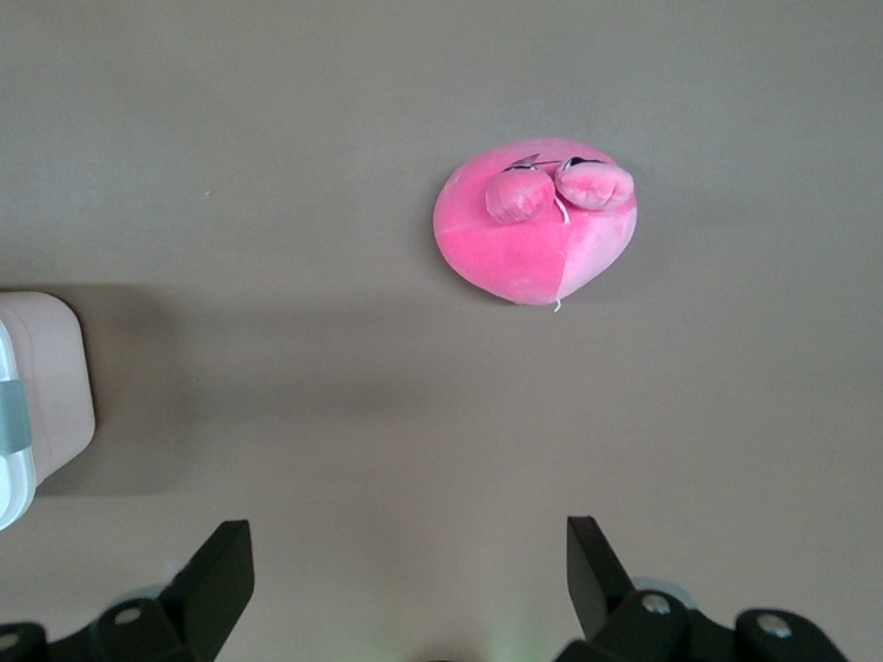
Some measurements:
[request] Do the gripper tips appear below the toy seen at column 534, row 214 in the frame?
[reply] yes
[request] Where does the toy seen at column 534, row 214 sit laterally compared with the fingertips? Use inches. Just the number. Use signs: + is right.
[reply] +3.2
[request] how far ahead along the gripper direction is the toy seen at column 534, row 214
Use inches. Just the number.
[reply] 9.9
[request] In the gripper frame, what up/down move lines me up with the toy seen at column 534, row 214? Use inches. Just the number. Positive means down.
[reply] -4.7
